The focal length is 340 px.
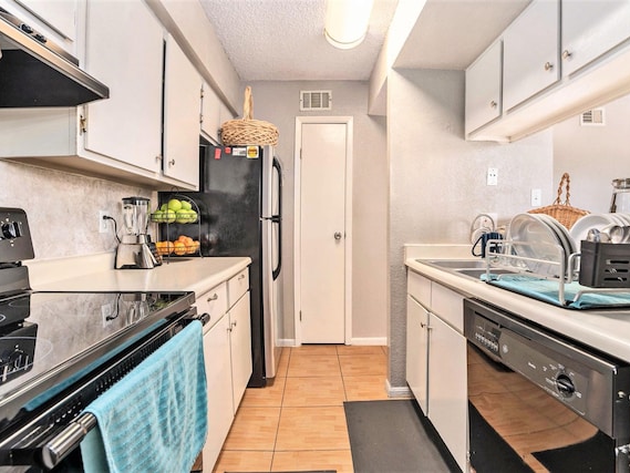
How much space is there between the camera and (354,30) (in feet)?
6.85

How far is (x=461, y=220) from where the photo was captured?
7.11 ft

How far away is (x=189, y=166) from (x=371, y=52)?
1.68 metres

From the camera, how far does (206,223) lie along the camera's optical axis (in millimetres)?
2271

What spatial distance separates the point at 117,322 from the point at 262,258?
1.48m

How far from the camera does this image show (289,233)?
10.4 ft

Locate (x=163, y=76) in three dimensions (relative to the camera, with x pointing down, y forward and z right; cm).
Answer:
(-78, 168, -74)

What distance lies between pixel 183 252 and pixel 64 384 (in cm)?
160

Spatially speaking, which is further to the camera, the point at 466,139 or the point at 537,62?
the point at 466,139

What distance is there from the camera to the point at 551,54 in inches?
51.3

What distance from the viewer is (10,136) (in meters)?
1.11

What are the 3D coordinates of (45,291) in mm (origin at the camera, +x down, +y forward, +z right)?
(189, 1172, -918)

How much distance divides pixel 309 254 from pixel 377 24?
6.18ft

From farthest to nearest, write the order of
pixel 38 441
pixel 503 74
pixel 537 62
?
1. pixel 503 74
2. pixel 537 62
3. pixel 38 441

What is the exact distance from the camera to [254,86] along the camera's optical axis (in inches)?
124

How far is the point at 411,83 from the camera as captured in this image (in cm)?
217

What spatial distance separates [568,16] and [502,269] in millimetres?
1008

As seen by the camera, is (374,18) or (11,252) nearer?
(11,252)

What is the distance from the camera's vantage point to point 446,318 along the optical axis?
149cm

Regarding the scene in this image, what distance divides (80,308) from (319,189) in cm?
241

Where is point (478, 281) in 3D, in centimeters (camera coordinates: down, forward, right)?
(17, 127, 61)

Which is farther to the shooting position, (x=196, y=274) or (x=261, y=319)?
(x=261, y=319)

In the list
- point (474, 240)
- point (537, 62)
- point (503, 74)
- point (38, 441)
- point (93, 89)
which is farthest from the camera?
point (474, 240)
